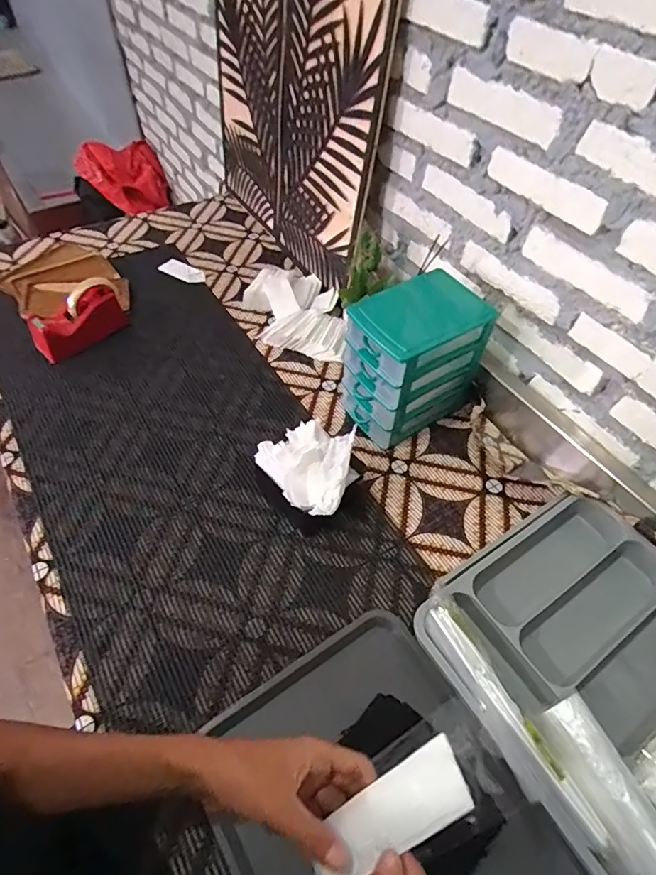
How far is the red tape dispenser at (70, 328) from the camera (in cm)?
89.1
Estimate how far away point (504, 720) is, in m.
0.475
